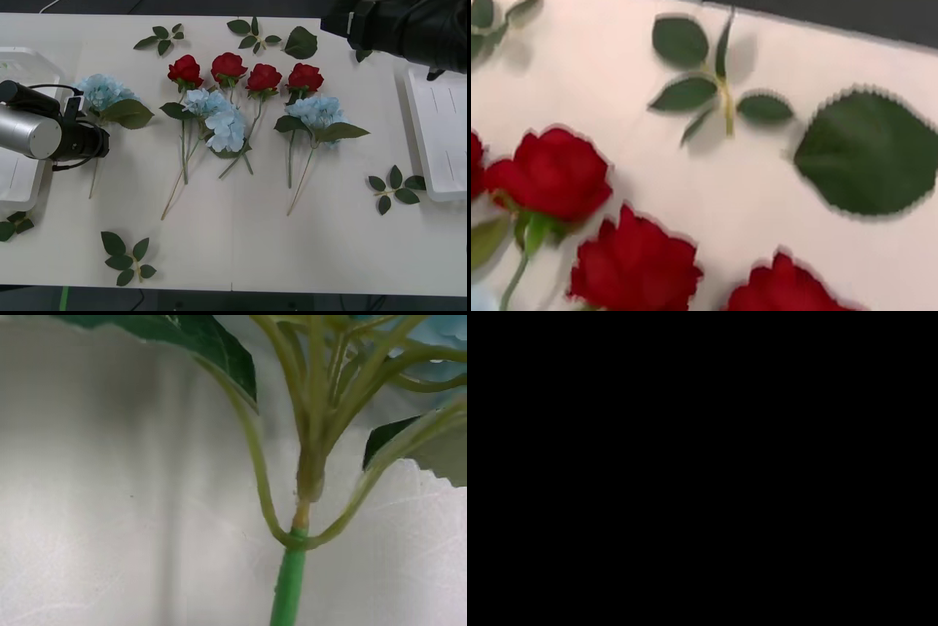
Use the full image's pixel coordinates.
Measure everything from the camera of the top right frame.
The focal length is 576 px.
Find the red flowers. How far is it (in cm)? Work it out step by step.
Pixel: (633, 263)
Edge pixels: (583, 244), (693, 294)
Size in the image = √((693 − 583)² + (294 − 244)²) = 121 px
True size ≈ 7.6 cm
Distance = focal length × true size / size in the image = 576 × 7.6 / 121 = 36.2 cm
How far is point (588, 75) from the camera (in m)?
0.519
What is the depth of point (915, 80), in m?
0.431
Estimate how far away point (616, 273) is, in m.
0.346
